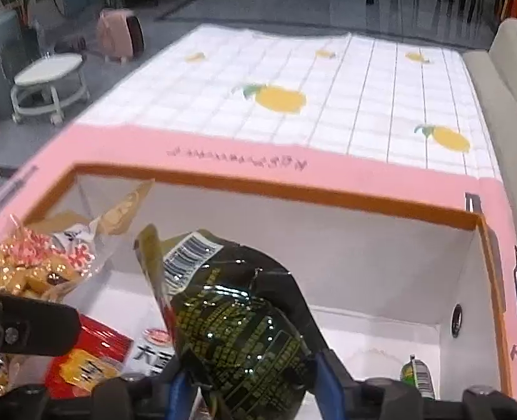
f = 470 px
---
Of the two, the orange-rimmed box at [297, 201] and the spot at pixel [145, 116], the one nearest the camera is the orange-rimmed box at [297, 201].
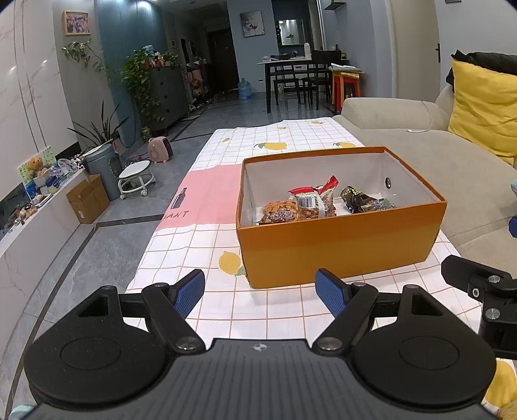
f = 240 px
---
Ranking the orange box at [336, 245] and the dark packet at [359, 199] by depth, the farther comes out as the dark packet.
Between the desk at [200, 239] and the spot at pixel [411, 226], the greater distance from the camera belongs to the desk at [200, 239].
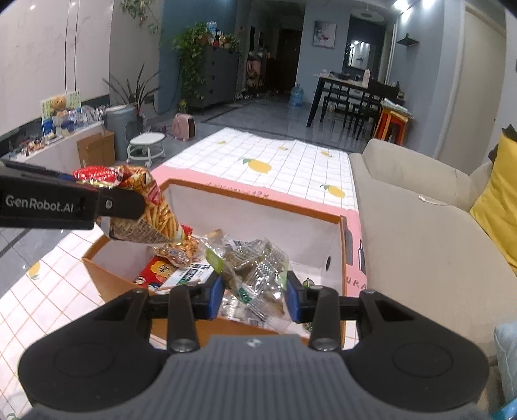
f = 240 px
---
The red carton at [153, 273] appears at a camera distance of 32.3 centimeters.
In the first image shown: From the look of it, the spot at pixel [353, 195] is 28.6 centimeters from the camera.
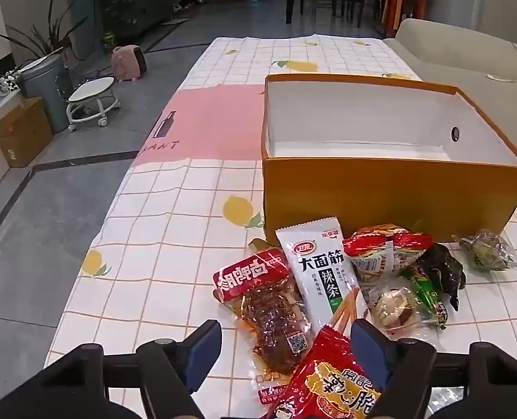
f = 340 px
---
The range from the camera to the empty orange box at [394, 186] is 29.6 centimeters.
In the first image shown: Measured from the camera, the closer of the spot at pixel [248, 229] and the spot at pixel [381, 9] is the spot at pixel [248, 229].
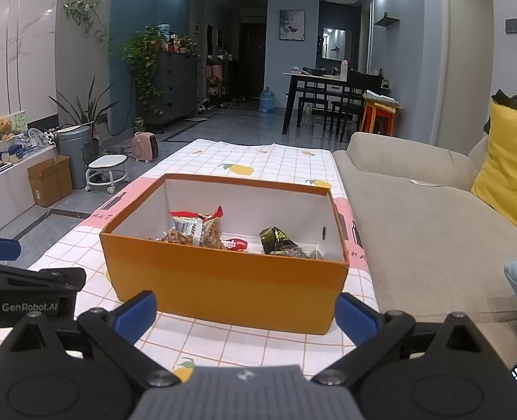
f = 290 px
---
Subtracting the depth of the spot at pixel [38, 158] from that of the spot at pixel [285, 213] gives -91.9 centimeters.
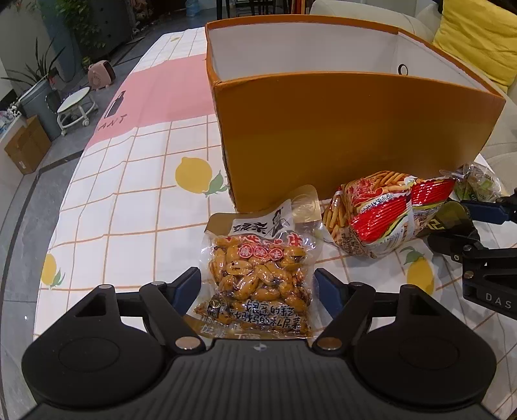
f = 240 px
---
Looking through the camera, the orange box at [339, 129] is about 13.6 centimeters away.
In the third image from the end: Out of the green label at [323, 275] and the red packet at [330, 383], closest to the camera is the red packet.
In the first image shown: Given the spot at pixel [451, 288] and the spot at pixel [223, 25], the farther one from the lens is the spot at pixel [223, 25].
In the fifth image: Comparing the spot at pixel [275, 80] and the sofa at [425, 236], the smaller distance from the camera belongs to the sofa at [425, 236].
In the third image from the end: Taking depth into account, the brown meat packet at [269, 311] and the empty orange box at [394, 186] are 16.0 centimeters apart.
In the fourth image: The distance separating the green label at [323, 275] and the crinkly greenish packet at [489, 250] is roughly 17.4 centimeters.
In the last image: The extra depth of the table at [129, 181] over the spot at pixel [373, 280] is 6.6 centimeters.
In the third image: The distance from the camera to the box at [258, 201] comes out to 36.3 centimeters.
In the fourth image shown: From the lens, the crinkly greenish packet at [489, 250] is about 28.0 centimeters away.
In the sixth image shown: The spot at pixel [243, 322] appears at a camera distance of 13.0 centimeters.
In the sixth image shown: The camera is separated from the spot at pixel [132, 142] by 26.2 centimeters.
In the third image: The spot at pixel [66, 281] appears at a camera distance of 30.5 centimeters.
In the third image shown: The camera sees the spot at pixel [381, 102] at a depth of 215.1 centimeters.
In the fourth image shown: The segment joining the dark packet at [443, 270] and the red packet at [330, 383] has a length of 15.8 centimeters.
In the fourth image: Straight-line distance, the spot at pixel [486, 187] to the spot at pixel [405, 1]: 266.2 centimeters.
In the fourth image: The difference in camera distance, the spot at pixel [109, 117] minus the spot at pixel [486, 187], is 126.2 centimeters.
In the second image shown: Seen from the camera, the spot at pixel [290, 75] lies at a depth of 342.9 centimeters.
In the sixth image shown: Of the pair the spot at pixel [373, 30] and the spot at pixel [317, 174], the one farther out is the spot at pixel [373, 30].
